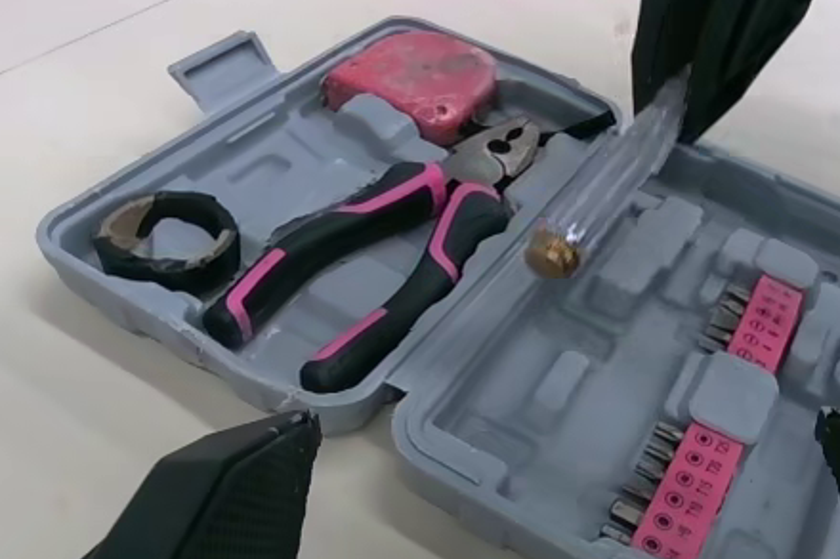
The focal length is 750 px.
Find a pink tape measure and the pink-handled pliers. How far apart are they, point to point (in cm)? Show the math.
Pink tape measure: at (405, 69), depth ~ 31.3 cm
Pink-handled pliers: at (327, 243), depth ~ 24.5 cm
Difference in the image plane ~ 8.5 cm
Depth difference = 31.3 - 24.5 = 6.8 cm
Straight-line distance = sqrt(difference in the image plane**2 + depth difference**2) = sqrt(8.5**2 + 6.8**2) = 10.9 cm
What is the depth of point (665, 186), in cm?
31.1
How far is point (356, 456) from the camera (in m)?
0.21
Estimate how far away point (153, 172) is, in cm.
25.4
